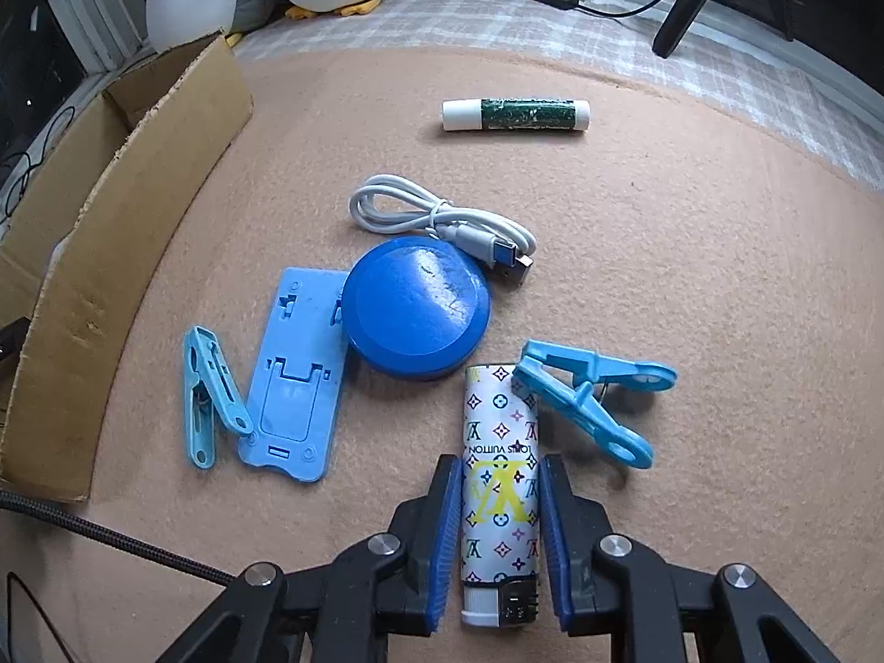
Q1. Distance of the blue clothespin at (210, 390) from the lens?
A1. Roughly 4.7 inches

Q2. Looking at the picture, what's the actual width of the blue round disc at (414, 297)?
A2. Roughly 1.9 inches

Q3. What is the direct line distance between the blue round disc at (414, 297) and the patterned lighter at (498, 546)?
A3. Roughly 3.2 inches

Q4. Depth estimate for the blue round disc at (414, 297), please.
A4. Roughly 5.1 inches

